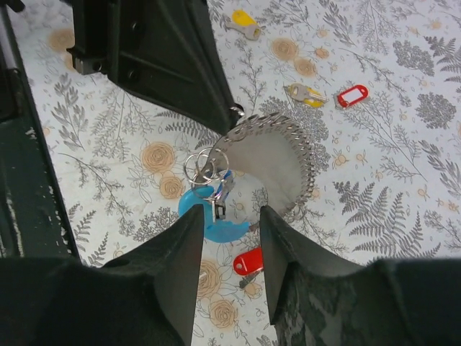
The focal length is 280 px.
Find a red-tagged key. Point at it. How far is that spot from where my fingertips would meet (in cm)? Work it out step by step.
Where the fingertips would meet: at (231, 211), depth ≈ 14.9 cm
Red-tagged key: at (248, 262), depth ≈ 30.3 cm
Ahead = object depth - fingertip depth = 30.3 - 14.9 = 15.4 cm
Right of the fingertips ≈ 1.8 cm
Down from the fingertips ≈ 7.4 cm
Total distance = sqrt(ahead^2 + right^2 + down^2) = sqrt(15.4^2 + 1.8^2 + 7.4^2) = 17.2 cm
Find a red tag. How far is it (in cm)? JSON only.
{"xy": [357, 93], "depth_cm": 38.6}
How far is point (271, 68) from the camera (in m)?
0.389
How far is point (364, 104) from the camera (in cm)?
38.5
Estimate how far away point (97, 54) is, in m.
0.174
